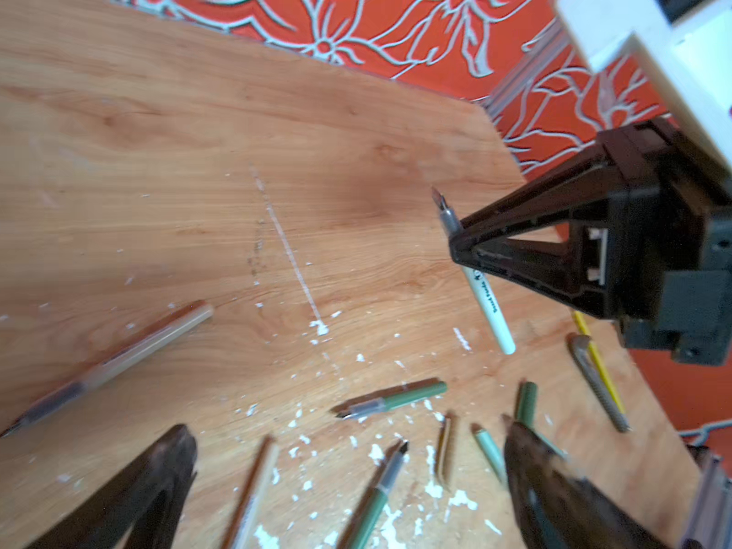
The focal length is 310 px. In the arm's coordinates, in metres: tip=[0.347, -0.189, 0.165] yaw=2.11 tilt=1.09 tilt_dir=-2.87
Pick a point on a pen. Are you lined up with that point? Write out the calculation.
Pen: at (481, 288)
Going straight down, the gripper lands at: (239, 458)
Error right in the picture ≈ 0.114 m
Error up in the picture ≈ 0.087 m
Picture right, in the arm's axes = (cos(yaw), sin(yaw)) = (cos(2.11), sin(2.11)) = (-0.513, 0.858)
Picture up, in the arm's axes = (-sin(yaw), cos(yaw)) = (-0.858, -0.513)
Move = error right × picture right + error up × picture up = 0.114 × (-0.513, 0.858) + 0.087 × (-0.858, -0.513) = (-0.133, 0.053) m
Goal = tip + move = (0.347, -0.189) + (-0.133, 0.053) = (0.214, -0.136) m
Length of the move = √((-0.133)² + 0.053²) = 0.143 m
Lined up (within 0.02 m)? 0.143 ≥ 0.02, so no
